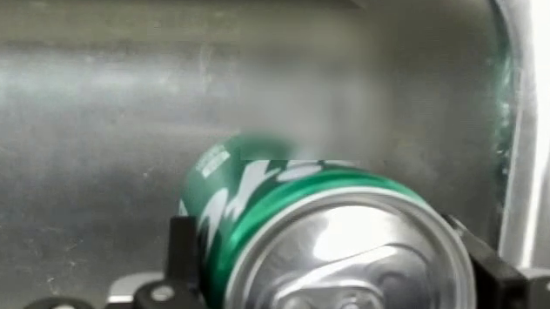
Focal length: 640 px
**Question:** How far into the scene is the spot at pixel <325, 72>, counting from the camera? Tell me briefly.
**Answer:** 355mm.

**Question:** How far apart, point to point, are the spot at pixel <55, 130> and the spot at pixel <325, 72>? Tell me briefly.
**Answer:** Just about 150mm.

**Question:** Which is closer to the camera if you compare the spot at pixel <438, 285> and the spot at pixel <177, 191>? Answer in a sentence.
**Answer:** That would be the spot at pixel <438, 285>.

